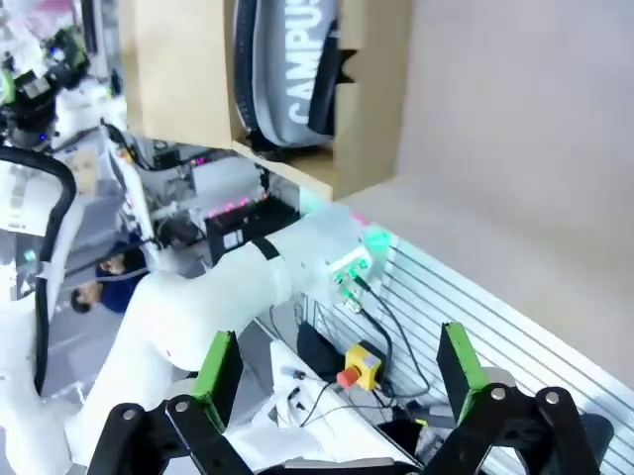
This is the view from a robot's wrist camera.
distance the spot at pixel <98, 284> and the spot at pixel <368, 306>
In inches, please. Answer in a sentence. The spot at pixel <98, 284> and the spot at pixel <368, 306> sit about 89.6 inches from each other.
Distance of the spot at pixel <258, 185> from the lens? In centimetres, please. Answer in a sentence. The distance from the camera to the spot at pixel <258, 185> is 233.6 centimetres.
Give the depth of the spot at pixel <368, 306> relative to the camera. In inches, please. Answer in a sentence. Relative to the camera, the spot at pixel <368, 306> sits at a depth of 27.4 inches.
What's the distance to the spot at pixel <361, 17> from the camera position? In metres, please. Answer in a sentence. The range from the camera to the spot at pixel <361, 17> is 0.228 metres.
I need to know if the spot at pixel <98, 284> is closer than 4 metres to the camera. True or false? True.
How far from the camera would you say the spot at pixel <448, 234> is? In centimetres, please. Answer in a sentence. From where the picture was taken, the spot at pixel <448, 234> is about 33.5 centimetres away.
